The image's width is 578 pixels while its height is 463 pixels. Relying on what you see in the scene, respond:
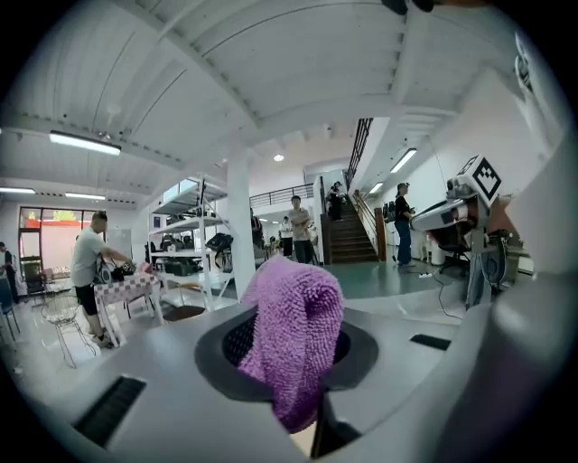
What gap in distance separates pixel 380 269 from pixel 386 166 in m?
3.06

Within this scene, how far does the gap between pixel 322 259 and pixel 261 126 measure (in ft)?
10.22

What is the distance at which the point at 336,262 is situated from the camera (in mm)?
3364

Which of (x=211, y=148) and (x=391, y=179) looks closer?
(x=211, y=148)

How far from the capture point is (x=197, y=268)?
6.968 ft

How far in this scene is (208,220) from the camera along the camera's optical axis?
1.62m

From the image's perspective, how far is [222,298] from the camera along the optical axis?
2031 mm

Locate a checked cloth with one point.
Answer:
(126, 288)

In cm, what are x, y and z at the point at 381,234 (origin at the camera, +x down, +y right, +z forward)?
(7.7, 228.7, 288.9)

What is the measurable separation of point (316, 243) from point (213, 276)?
254.5 cm

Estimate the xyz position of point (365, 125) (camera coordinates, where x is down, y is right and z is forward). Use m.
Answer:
(-2.667, 1.976, 2.617)

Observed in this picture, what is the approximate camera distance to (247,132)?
1.78 metres

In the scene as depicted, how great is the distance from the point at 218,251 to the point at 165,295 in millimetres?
2009

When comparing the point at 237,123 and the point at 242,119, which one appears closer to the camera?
the point at 242,119

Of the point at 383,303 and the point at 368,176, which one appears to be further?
the point at 368,176

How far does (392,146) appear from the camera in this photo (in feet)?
7.68

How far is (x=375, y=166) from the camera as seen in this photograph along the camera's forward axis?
3.00m

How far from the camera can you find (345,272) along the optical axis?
2.51 m
